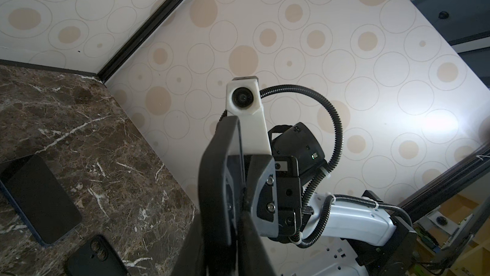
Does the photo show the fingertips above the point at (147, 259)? yes
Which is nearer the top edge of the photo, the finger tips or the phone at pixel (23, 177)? the phone at pixel (23, 177)
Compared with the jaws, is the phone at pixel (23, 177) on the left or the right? left
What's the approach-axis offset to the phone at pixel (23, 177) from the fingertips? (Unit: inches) 7.6 inches
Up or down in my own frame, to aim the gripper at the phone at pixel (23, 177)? down
